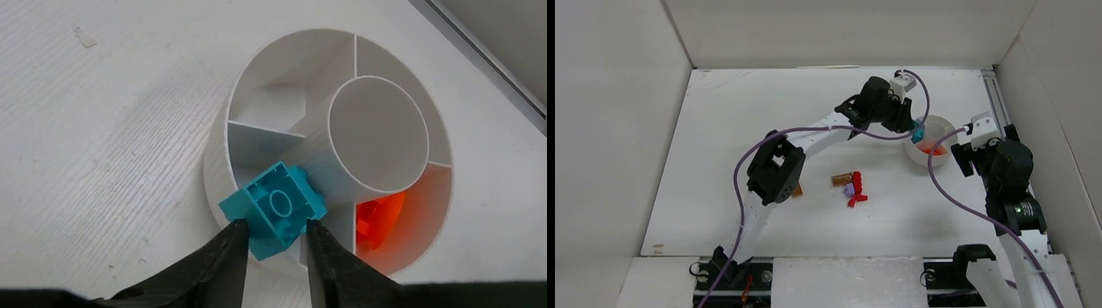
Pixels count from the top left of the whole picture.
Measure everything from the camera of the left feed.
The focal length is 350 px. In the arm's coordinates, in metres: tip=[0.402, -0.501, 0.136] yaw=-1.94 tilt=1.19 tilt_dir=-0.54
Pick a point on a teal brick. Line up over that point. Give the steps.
Teal brick: pixel (274, 207)
Where the gripper would land: (274, 226)
Offset right in the image ≈ 0.000 m
Offset up in the image ≈ 0.009 m
Image right, in the arm's axes = (cos(yaw), sin(yaw)) = (cos(-1.94), sin(-1.94)) = (-0.361, -0.933)
Image up, in the arm's axes = (-sin(yaw), cos(yaw)) = (0.933, -0.361)
Move = offset right · image right + offset up · image up = 0.000 · (-0.361, -0.933) + 0.009 · (0.933, -0.361) = (0.008, -0.003) m
Target = tip + move = (0.402, -0.501) + (0.008, -0.003) = (0.410, -0.504) m
Distance to move = √(0.008² + (-0.003)²) = 0.009 m
Already lined up (within 0.02 m)? 0.009 < 0.02, so yes
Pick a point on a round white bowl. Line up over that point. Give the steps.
Round white bowl: pixel (221, 142)
Where the gripper would land: (274, 226)
Offset right in the image ≈ -0.021 m
Offset up in the image ≈ 0.042 m
Image right, in the arm's axes = (cos(yaw), sin(yaw)) = (cos(-1.94), sin(-1.94)) = (-0.361, -0.933)
Image up, in the arm's axes = (-sin(yaw), cos(yaw)) = (0.933, -0.361)
Move = offset right · image right + offset up · image up = -0.021 · (-0.361, -0.933) + 0.042 · (0.933, -0.361) = (0.047, 0.004) m
Target = tip + move = (0.402, -0.501) + (0.047, 0.004) = (0.449, -0.497) m
Distance to move = √(0.047² + 0.004²) = 0.047 m
Already lined up (within 0.02 m)? 0.047 ≥ 0.02, so no
